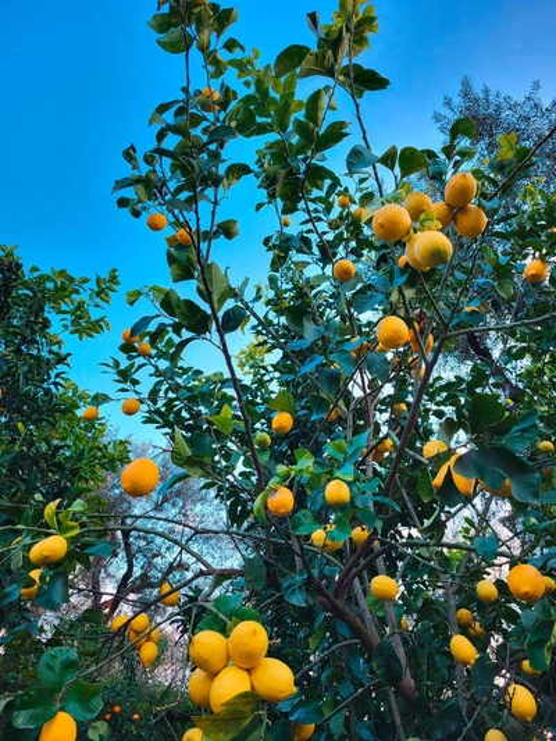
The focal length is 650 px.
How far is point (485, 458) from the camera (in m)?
1.120
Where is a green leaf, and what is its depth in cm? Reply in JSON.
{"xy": [59, 666], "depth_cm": 103.1}
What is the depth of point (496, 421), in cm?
112.8
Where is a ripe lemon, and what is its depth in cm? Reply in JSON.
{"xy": [248, 644], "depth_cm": 97.9}
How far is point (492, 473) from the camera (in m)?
1.104
